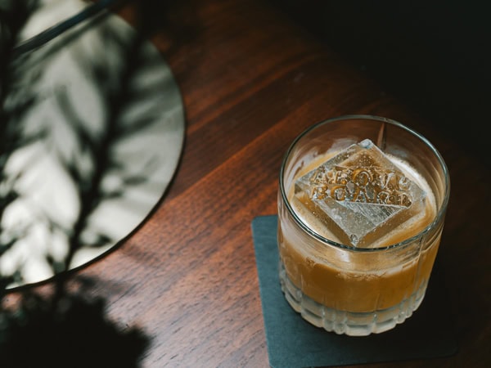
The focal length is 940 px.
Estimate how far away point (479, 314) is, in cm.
51.1
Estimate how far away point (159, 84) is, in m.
0.619
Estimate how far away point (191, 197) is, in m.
0.561
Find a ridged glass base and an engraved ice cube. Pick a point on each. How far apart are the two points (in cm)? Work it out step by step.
Ridged glass base: at (349, 317), depth ~ 50.0 cm
Engraved ice cube: at (360, 195), depth ~ 48.2 cm
Difference in the image plane ~ 6.6 cm
Depth difference = 50.0 - 48.2 = 1.8 cm
Total distance = sqrt(difference in the image plane**2 + depth difference**2) = sqrt(6.6**2 + 1.8**2) = 6.8 cm
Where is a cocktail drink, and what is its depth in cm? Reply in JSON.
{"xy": [359, 223], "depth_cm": 47.1}
